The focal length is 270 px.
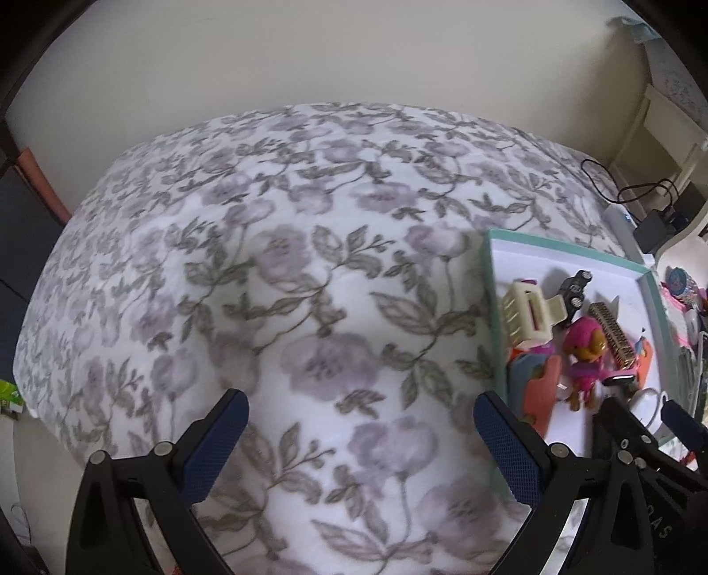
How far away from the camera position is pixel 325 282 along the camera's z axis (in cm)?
24.2

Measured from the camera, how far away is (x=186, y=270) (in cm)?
25.7

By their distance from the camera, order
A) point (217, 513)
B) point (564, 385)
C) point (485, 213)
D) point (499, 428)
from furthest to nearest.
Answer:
point (485, 213) > point (564, 385) > point (217, 513) > point (499, 428)

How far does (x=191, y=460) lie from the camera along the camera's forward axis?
0.198 ft

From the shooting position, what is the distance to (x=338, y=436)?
18.7 centimetres

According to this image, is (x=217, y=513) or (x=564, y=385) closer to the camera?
(x=217, y=513)

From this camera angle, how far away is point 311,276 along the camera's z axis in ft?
0.81

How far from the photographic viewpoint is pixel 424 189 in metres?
0.29

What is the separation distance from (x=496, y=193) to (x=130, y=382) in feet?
1.55

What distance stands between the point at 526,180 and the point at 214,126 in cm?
59.4

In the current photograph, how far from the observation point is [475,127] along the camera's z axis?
366mm

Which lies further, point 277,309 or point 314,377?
point 277,309

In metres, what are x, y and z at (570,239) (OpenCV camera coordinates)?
(0.269, -0.090, 0.260)

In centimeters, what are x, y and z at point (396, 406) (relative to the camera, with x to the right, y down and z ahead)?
(2.8, 7.2, 19.5)

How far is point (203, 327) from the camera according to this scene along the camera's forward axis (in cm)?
22.7

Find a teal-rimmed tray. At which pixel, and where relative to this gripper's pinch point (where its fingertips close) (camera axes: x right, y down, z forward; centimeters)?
[494,319], offset (11.2, -2.8, 7.5)

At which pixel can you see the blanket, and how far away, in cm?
(266, 274), 24.8 cm

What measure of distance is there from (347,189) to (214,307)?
0.19 meters

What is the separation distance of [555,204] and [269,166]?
0.40 metres
